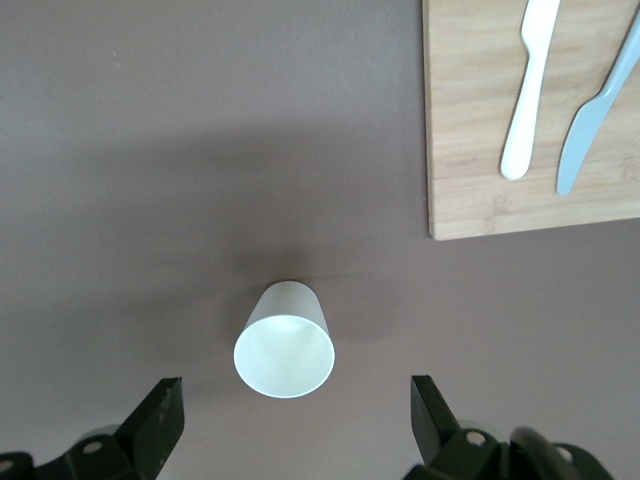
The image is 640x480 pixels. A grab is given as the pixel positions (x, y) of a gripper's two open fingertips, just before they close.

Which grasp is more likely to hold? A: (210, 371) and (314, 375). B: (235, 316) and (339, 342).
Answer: B

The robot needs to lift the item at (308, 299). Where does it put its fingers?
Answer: [[231, 333], [340, 341]]

